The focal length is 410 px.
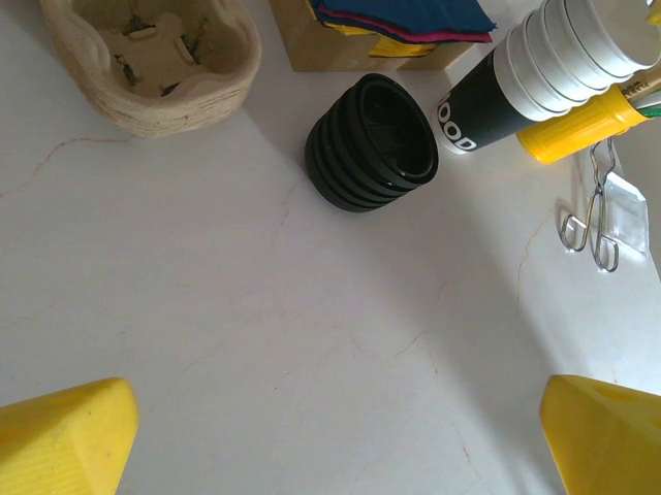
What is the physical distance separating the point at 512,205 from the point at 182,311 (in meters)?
0.371

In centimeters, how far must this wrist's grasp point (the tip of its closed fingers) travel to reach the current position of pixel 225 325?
20.5

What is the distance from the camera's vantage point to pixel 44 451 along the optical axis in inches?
2.64

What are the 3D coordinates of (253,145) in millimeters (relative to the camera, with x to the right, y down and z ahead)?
(-62, -81, 326)

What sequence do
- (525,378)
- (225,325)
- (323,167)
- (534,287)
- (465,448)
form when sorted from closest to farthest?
(225,325) → (323,167) → (465,448) → (525,378) → (534,287)

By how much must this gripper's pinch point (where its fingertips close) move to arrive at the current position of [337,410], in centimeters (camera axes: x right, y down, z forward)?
(0.3, 8.9, 21.3)

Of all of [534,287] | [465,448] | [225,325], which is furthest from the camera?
[534,287]

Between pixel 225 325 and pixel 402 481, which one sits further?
pixel 402 481

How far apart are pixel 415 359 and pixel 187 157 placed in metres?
0.248

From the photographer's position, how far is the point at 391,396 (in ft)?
1.086

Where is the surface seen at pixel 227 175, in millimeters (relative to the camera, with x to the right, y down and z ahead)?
(-79, -54, 310)

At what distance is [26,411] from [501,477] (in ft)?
1.308

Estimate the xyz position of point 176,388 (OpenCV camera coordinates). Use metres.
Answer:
(-0.100, 0.091, 0.260)

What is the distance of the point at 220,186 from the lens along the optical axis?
0.306 m

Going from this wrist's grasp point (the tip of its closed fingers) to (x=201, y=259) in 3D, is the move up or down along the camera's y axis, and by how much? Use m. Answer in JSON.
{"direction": "up", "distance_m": 0.026}

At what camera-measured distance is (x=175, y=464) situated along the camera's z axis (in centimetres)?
24.9

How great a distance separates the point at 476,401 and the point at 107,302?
12.44 inches

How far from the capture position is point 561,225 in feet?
1.625

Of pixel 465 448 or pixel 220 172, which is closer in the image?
pixel 220 172

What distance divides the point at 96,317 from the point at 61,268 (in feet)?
0.119

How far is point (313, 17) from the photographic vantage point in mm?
303

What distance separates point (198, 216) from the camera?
293mm

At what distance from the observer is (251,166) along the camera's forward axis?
32.2 cm

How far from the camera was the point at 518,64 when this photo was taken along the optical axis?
312 mm

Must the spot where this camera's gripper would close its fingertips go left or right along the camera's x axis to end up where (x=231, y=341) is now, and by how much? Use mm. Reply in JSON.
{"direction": "left", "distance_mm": 71}

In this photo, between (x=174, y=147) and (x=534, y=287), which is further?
(x=534, y=287)

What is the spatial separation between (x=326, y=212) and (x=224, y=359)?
0.143 meters
